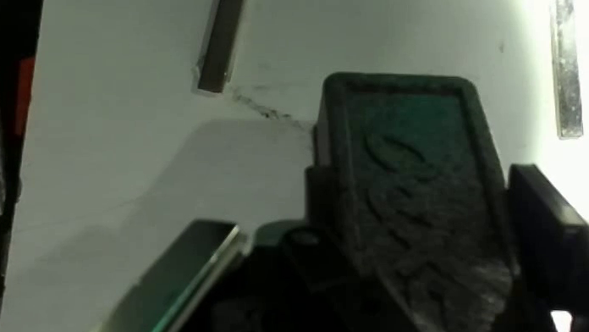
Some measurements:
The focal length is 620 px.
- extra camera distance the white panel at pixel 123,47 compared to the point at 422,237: 10.2 cm
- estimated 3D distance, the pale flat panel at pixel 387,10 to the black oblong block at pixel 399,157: 10.3 cm
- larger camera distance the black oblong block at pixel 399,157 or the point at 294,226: the black oblong block at pixel 399,157
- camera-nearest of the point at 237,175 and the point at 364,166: the point at 364,166
